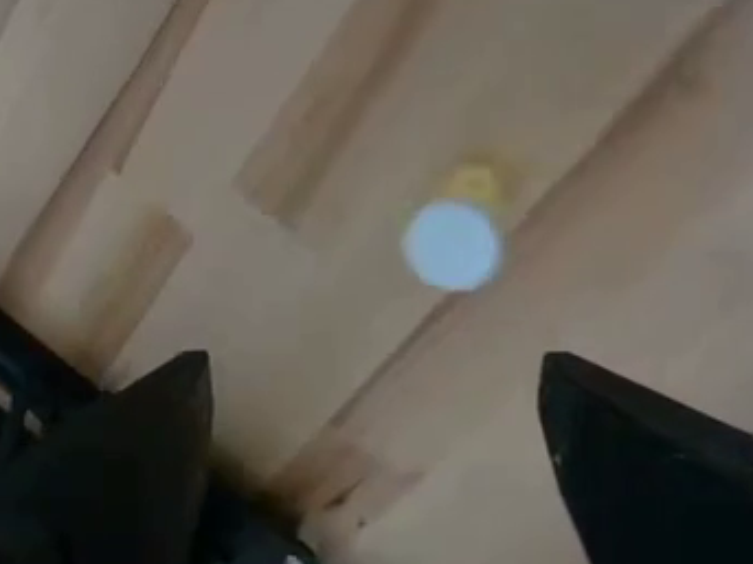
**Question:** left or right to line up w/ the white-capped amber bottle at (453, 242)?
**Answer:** right

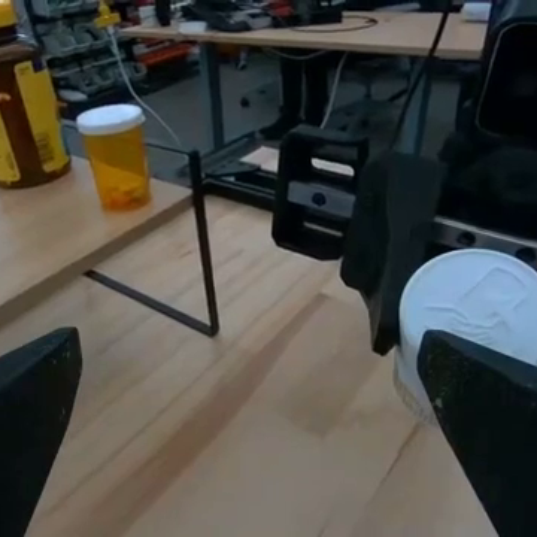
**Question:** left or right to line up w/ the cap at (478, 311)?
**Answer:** right

